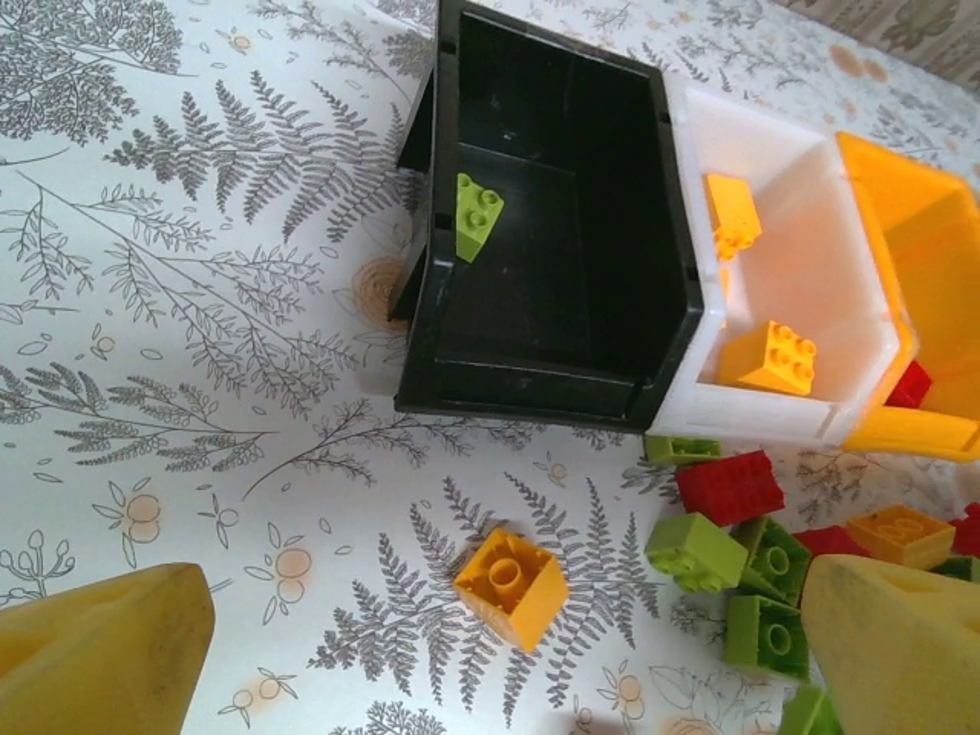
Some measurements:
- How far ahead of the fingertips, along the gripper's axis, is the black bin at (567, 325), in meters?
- 0.228 meters from the fingertips.
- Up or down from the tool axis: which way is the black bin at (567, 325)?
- For pointing at the black bin at (567, 325), the required vertical shift in gripper coordinates is down.
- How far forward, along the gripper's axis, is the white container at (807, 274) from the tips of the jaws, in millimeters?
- Roughly 261 millimeters ahead of the tips.
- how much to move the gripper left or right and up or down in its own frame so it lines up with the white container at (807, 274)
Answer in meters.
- Aligning the claw with the white container at (807, 274) in gripper coordinates takes 0.176 meters to the right and 0.028 meters down.
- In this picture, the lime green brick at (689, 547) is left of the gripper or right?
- Should be right.
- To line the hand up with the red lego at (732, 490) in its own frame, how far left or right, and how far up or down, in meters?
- The sideways and vertical offset from the gripper's axis to the red lego at (732, 490) is 0.117 meters to the right and 0.114 meters down.
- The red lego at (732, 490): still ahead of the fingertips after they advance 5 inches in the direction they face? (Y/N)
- Y
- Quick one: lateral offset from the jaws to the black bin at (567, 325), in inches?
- About 1.4 inches to the right.
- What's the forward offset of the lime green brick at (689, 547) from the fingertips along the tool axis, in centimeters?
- Estimated 13.3 centimeters.
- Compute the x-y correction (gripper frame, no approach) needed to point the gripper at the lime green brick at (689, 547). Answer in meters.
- It's 0.084 meters to the right and 0.114 meters down.
